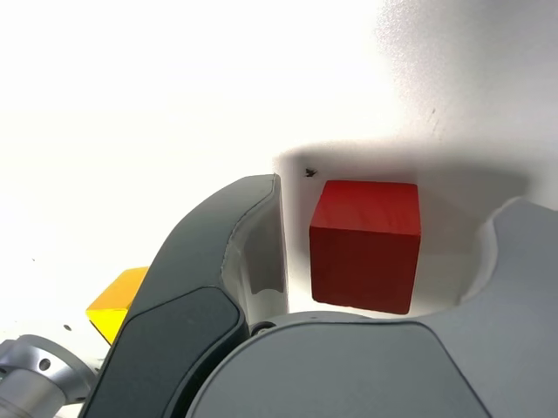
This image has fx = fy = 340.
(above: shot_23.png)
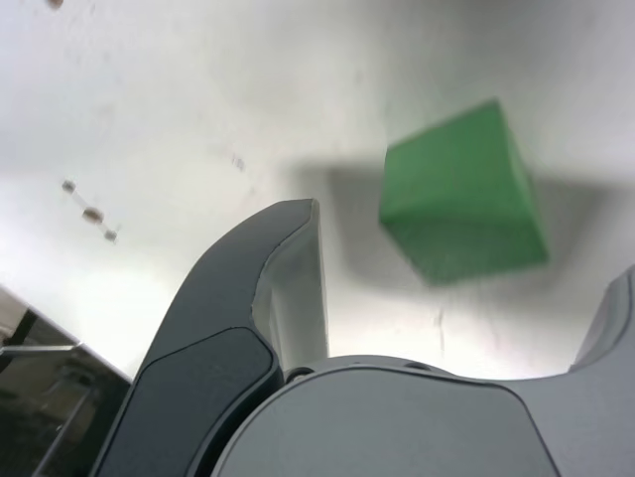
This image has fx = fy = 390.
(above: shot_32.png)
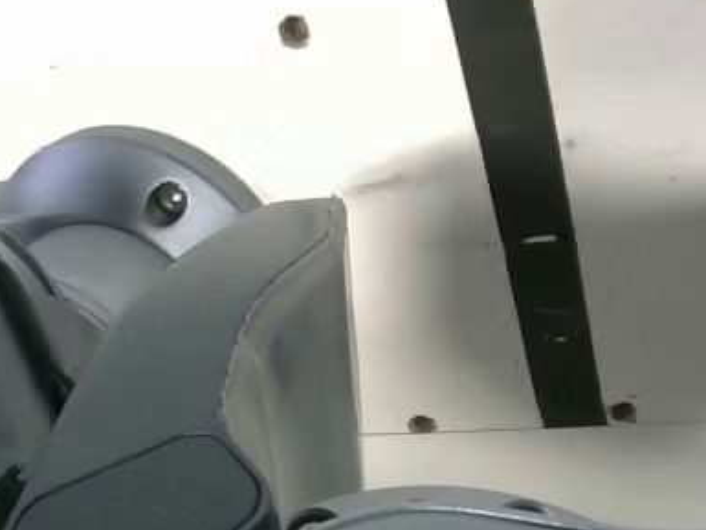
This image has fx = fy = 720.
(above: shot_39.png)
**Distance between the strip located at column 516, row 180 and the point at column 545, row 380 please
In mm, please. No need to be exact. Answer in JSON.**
{"answer_mm": 68}

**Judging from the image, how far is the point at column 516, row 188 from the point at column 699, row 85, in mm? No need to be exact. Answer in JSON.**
{"answer_mm": 50}

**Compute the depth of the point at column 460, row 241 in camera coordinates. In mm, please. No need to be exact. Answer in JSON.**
{"answer_mm": 207}

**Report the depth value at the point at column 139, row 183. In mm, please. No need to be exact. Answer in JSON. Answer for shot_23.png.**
{"answer_mm": 197}

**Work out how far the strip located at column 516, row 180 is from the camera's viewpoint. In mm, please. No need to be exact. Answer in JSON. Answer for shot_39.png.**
{"answer_mm": 195}

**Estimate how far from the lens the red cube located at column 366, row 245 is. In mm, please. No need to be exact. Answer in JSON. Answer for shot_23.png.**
{"answer_mm": 121}

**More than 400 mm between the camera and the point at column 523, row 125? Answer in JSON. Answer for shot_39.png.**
{"answer": false}

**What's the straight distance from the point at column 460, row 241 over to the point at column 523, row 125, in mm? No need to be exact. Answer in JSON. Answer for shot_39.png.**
{"answer_mm": 38}

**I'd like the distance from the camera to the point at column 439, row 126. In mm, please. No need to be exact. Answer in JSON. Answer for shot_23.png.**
{"answer_mm": 133}

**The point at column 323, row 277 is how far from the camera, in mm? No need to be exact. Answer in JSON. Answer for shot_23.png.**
{"answer_mm": 132}

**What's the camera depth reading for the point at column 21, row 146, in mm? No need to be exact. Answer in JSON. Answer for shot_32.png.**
{"answer_mm": 185}

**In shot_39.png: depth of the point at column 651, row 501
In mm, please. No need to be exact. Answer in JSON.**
{"answer_mm": 238}

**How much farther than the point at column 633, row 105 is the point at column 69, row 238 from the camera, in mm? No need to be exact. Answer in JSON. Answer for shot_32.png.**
{"answer_mm": 121}

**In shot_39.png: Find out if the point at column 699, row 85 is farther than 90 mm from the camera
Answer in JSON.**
{"answer": true}

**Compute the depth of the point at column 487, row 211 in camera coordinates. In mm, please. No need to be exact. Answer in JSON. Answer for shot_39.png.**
{"answer_mm": 201}

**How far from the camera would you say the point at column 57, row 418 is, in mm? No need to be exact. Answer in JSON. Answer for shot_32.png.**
{"answer_mm": 1939}

